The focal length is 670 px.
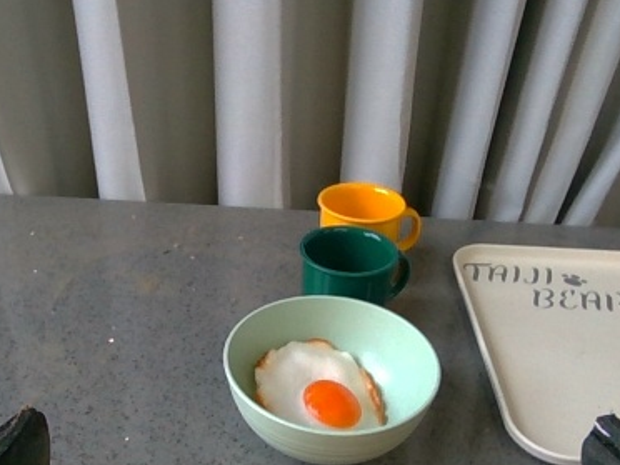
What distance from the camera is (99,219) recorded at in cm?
66.4

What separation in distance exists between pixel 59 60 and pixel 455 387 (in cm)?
48.6

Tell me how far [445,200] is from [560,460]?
0.35 metres

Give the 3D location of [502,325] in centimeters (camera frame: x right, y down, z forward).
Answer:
(14.9, 7.4, 52.9)

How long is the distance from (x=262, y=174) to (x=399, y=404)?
13.03 inches

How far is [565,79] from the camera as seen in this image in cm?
62.2

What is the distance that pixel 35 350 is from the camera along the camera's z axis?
1.528ft

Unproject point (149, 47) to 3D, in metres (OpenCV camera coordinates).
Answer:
(-0.151, -0.172, 0.626)

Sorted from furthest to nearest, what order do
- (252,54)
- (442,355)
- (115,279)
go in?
(252,54), (115,279), (442,355)

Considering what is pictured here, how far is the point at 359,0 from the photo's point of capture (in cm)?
60.0

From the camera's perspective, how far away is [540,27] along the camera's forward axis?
59.9 cm

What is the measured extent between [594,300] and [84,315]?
41.8 cm

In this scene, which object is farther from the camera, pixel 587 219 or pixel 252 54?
pixel 587 219

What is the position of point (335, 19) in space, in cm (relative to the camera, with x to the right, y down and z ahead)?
(2.2, -19.4, 63.1)

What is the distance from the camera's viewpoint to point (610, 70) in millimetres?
608

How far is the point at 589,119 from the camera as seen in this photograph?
635 mm

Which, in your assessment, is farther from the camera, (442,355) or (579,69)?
(579,69)

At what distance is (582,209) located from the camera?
69.8 cm

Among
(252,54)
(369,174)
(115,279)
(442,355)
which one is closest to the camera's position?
(442,355)

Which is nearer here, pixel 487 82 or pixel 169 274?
pixel 169 274

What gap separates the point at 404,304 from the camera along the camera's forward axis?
549 mm

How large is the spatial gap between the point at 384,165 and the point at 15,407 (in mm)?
406

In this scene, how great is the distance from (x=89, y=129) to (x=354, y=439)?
48.5cm
